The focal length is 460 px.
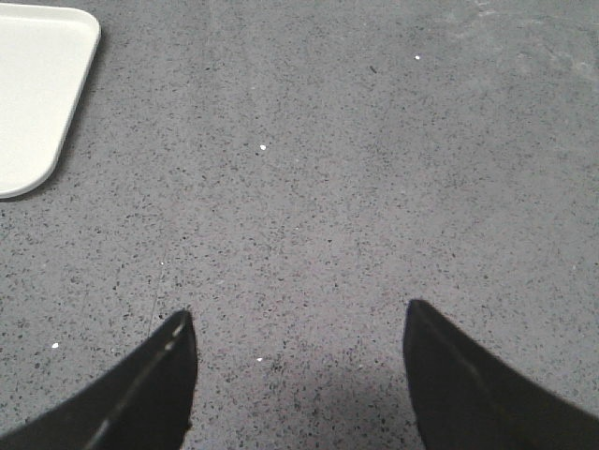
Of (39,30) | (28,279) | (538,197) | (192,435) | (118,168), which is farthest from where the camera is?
(39,30)

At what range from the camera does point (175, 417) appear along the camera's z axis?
9.4 cm

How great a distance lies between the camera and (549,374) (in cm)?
30.9

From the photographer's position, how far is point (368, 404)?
28.8cm

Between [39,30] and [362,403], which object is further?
[39,30]

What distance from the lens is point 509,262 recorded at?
353 millimetres

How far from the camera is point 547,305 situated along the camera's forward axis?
1.105 feet

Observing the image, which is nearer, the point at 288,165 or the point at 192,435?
the point at 192,435

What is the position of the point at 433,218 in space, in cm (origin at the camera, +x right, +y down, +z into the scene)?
(11.0, 0.4, 36.9)

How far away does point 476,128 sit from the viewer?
16.95 inches

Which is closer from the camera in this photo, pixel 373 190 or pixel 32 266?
pixel 32 266

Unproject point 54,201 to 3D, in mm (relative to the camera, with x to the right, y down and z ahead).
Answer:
(-179, -10, 344)

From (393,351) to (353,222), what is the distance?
0.101 meters

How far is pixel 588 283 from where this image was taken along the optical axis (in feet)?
1.148

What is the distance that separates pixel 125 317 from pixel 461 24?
461mm

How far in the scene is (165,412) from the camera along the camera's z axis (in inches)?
3.46

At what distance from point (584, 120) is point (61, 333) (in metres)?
0.485

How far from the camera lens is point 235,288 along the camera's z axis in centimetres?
32.0

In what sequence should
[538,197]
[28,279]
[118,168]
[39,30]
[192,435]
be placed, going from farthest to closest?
[39,30] > [538,197] > [118,168] > [28,279] > [192,435]

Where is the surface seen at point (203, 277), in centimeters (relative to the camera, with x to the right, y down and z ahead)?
(-6.5, 4.4, 32.3)

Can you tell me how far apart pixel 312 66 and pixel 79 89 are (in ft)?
0.698

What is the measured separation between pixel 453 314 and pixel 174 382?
27.1cm

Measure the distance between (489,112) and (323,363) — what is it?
0.295m
